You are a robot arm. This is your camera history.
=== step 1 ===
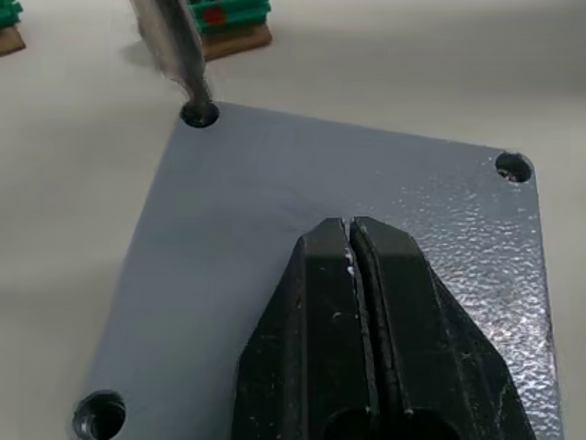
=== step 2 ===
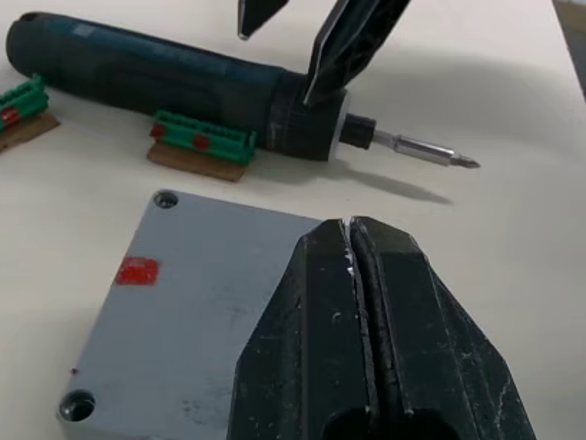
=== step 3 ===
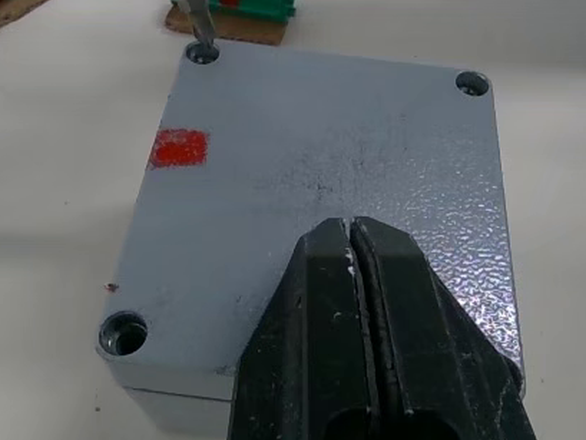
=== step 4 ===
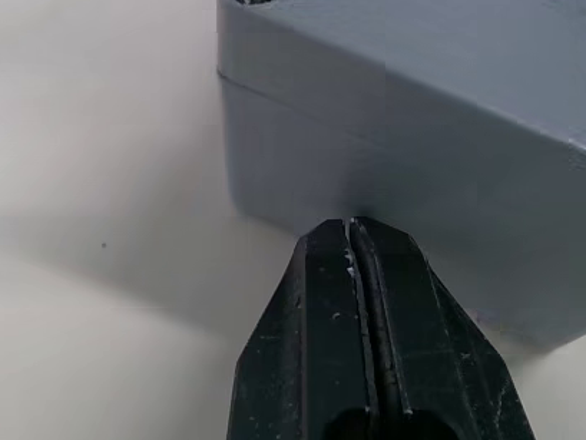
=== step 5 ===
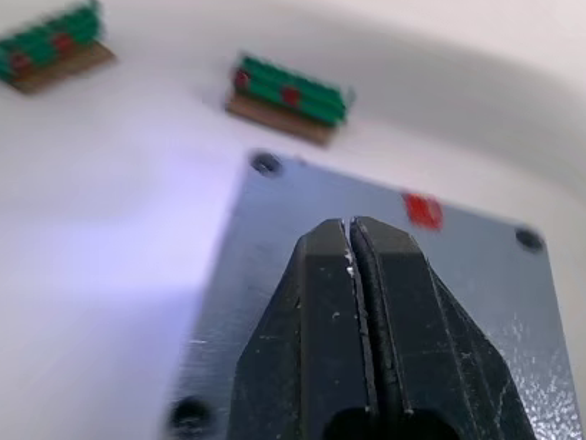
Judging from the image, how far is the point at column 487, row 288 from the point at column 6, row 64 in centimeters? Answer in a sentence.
As the crow flies, the point at column 487, row 288 to the point at column 6, row 64 is 20.1 cm.
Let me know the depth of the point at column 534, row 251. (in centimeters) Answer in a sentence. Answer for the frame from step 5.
The distance between the lens and the point at column 534, row 251 is 14.3 cm.
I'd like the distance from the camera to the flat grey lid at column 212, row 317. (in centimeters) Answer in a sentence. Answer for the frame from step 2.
The range from the camera to the flat grey lid at column 212, row 317 is 14.6 cm.
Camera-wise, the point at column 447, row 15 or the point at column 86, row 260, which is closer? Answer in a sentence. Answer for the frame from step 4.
In the depth comparison of the point at column 447, row 15 and the point at column 86, row 260, the closer one is the point at column 447, row 15.
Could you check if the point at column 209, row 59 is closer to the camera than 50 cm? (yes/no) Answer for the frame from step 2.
Yes.
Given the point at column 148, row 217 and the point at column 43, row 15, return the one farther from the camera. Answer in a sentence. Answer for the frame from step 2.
Between the point at column 148, row 217 and the point at column 43, row 15, the one lying at greater depth is the point at column 43, row 15.
